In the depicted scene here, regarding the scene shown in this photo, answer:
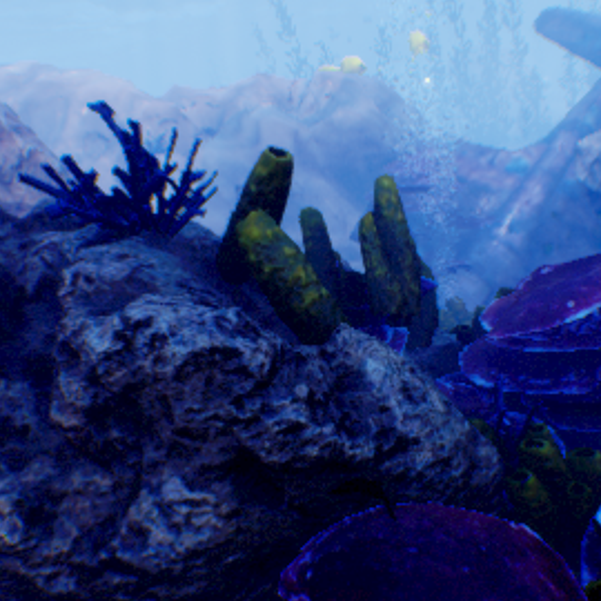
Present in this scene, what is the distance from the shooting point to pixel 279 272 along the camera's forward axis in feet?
8.79

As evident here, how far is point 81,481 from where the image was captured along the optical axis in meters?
2.45

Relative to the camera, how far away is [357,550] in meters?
1.84

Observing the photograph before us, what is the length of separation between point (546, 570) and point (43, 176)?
283 inches

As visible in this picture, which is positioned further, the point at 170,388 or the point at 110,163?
the point at 110,163

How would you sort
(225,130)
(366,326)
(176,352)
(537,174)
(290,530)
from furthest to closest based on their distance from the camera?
(225,130) > (537,174) > (366,326) > (290,530) > (176,352)

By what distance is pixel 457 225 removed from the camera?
11.9 meters

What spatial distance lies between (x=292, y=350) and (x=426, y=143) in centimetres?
1139

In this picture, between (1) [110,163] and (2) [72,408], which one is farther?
(1) [110,163]

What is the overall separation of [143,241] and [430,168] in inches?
396

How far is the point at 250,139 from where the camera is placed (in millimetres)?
13475

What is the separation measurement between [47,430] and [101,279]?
56 cm

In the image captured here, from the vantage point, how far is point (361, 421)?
233 cm

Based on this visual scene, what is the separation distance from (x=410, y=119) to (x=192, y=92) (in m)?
5.00

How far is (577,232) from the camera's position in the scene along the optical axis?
38.5 ft

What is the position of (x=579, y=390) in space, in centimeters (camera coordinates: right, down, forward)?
(140, 45, 345)

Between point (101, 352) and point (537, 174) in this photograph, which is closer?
point (101, 352)

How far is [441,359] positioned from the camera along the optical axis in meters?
4.06

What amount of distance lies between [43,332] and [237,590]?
1.23 metres

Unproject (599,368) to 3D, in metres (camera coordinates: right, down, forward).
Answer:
(1.56, 0.36, 3.58)

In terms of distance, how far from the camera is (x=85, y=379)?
2463mm

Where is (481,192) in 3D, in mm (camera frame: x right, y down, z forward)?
(3199, -1866, 12354)

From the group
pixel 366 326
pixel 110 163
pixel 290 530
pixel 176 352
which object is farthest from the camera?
pixel 110 163
